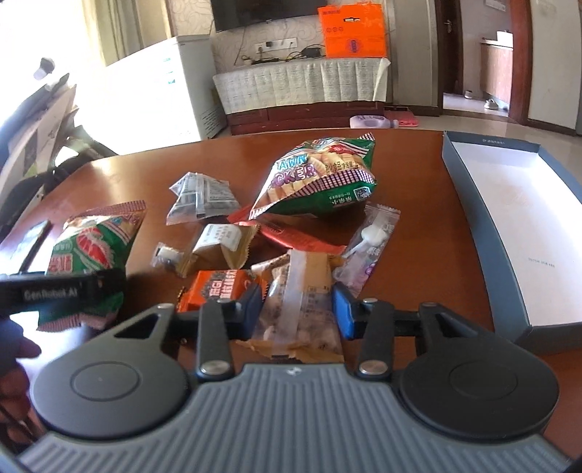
- Which one is farther, camera-wise: the silver triangular pack located at <202, 198> or the open box located at <484, 233>?
- The silver triangular pack.
- How far is the silver triangular pack located at <202, 198> from the orange wrapper located at <218, 287>, in inches?
- 5.1 inches.
- Please tell me the depth of pixel <380, 97> as seen from the camera. Give it in inches.
- 64.2 inches.
- Estimate the distance between the camera and the orange wrapper located at <218, 287>. Give it in inches.
- 7.3 inches.
- depth of pixel <411, 224>
Give it in inches.
- 9.6 inches.
- Estimate, in the real 3D scene, the distance from the tan snack packet located at <302, 306> to pixel <411, 224>. Give it in inches.
- 6.7 inches.
- Need to know the nearer one: the tan snack packet located at <302, 306> or pixel <464, 46>.
- The tan snack packet located at <302, 306>.
- I'd like the distance from the camera to pixel <198, 152>. Give it in inches.
- 19.2 inches.
